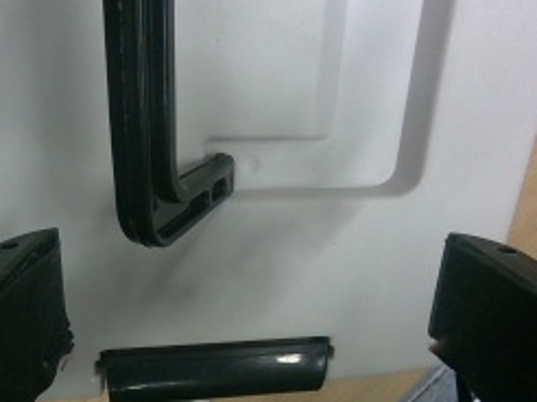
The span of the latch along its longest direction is 66 mm.
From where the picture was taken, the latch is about 138 mm away.
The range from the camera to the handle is 74 mm.
